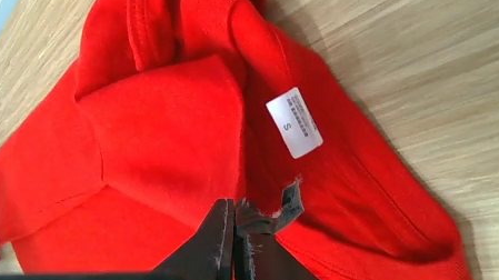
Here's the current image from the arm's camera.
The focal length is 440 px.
### To be centred horizontally in the shot, must the red fabric near (157, 127) move to the right or to the left?
Right

### in the frame, does the red fabric near (157, 127) sit left or right of the small neck label?
Left

### Is the red fabric near (157, 127) supposed to come closer to the camera or go farther from the camera to get to the small neck label?
Closer

### Robot gripper fingers open to 4 cm: is the small neck label too wide to fit between them? Answer yes or no.
No

